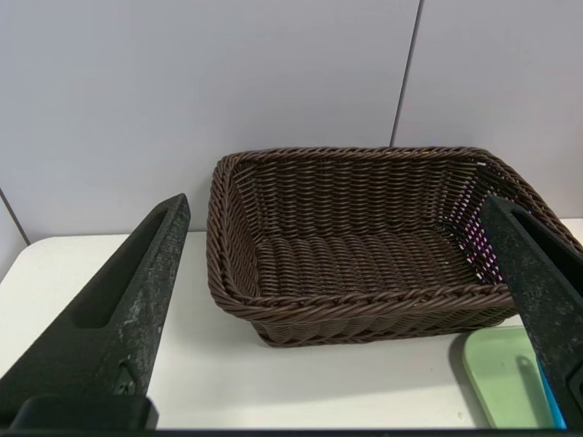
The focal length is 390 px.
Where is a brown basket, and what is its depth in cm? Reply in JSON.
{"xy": [350, 258], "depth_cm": 42.1}
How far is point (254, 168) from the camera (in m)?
0.397
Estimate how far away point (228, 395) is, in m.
0.314
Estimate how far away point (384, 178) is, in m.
0.421
